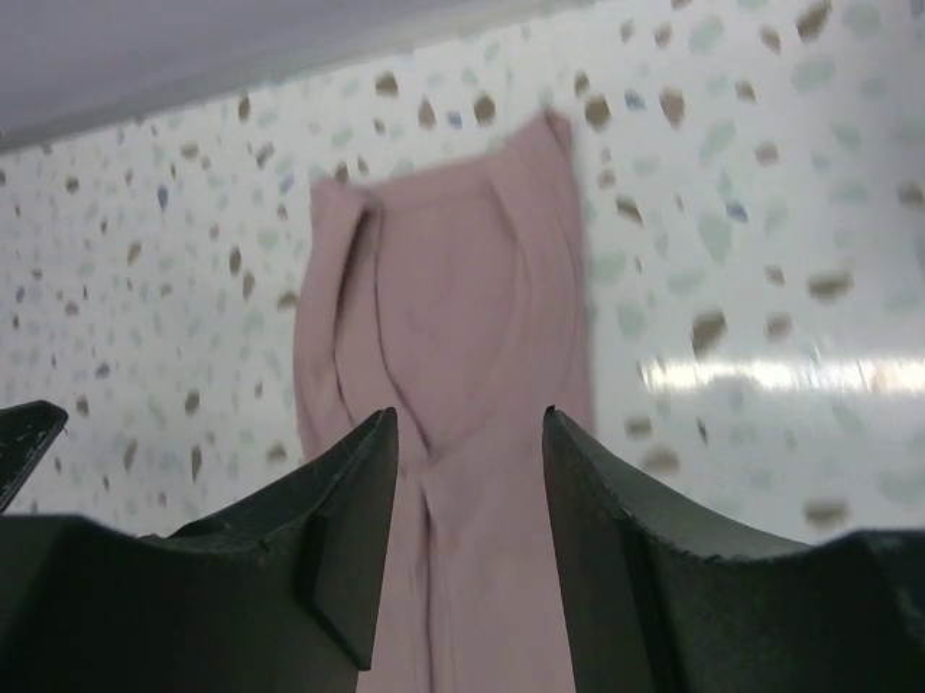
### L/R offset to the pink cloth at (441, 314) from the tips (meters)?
Should be 0.019 metres to the left.

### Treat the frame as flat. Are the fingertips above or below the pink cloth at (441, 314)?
The fingertips appear below the pink cloth at (441, 314) in the frame.

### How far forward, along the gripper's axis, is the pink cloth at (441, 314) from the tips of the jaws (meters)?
I'd say 0.162 metres.

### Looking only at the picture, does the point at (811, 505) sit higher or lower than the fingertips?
The point at (811, 505) is lower in the picture.

